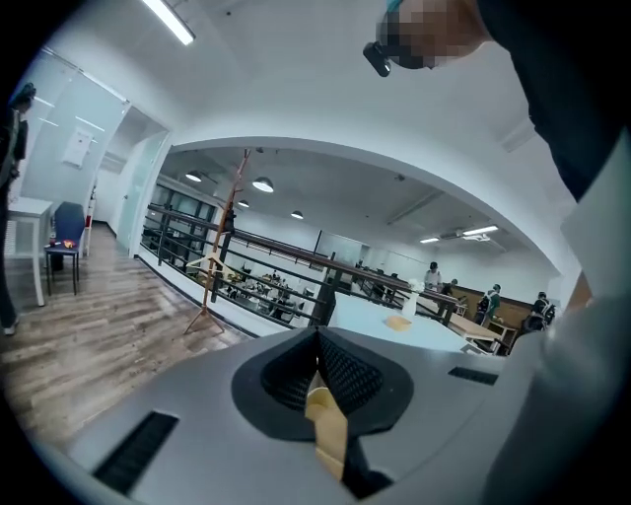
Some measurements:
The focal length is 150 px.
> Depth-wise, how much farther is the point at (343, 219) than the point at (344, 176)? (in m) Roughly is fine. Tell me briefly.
Close to 2.5 m.
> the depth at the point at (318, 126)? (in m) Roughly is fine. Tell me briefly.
Around 1.3 m.
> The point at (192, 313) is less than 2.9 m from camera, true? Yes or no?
yes
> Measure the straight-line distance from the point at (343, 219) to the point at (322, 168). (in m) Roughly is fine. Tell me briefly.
Roughly 3.0 m in a straight line.
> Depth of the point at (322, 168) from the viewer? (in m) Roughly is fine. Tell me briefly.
About 4.0 m from the camera.
